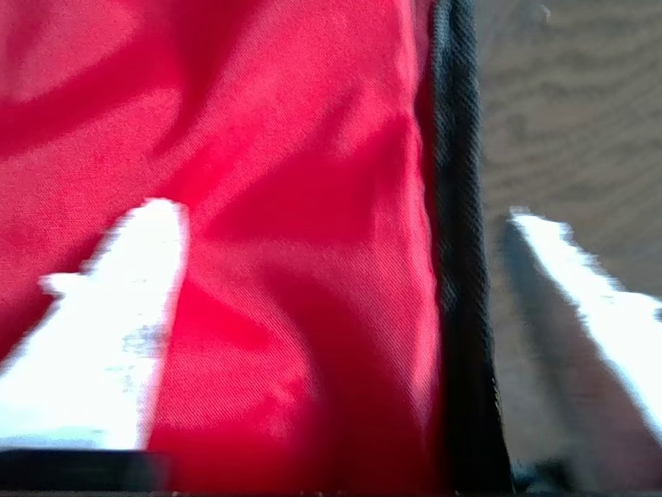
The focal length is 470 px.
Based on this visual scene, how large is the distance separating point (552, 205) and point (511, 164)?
34 mm

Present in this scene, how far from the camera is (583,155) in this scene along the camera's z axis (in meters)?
0.204

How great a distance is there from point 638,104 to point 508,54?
0.197 feet

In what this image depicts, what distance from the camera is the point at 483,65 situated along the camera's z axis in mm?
175

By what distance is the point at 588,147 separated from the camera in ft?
0.664

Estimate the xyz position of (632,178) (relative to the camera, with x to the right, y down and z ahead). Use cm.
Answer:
(13.2, -3.1, 21.5)

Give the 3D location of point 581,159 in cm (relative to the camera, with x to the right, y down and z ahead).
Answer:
(10.6, -3.7, 20.6)

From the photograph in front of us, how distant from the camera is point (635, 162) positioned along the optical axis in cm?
21.0

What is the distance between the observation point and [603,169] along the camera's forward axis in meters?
0.211

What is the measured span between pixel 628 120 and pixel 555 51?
0.048 metres

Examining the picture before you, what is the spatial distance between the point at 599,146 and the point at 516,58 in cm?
5.9

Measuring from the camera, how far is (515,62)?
175mm

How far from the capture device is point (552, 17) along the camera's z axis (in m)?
0.165

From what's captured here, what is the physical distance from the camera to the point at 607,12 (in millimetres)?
166

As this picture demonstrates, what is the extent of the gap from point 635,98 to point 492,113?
0.179 ft

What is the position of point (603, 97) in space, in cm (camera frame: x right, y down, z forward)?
(10.4, -5.8, 18.8)

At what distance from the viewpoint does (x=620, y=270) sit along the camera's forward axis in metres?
0.256
